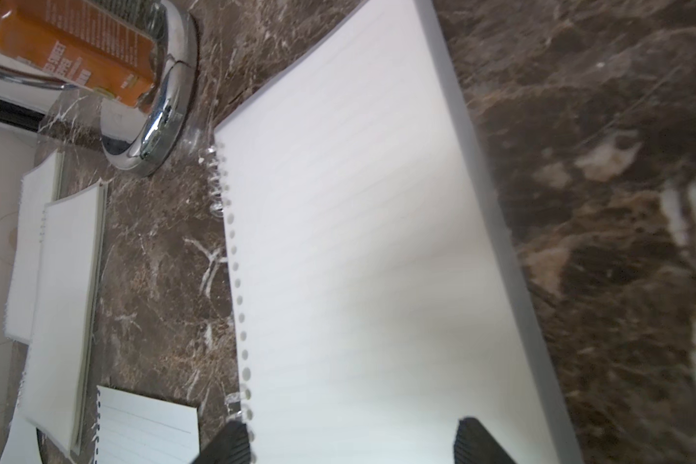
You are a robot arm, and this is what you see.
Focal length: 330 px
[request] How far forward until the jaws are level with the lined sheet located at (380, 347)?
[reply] 45 mm
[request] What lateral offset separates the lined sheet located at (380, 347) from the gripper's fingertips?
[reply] right 12 mm
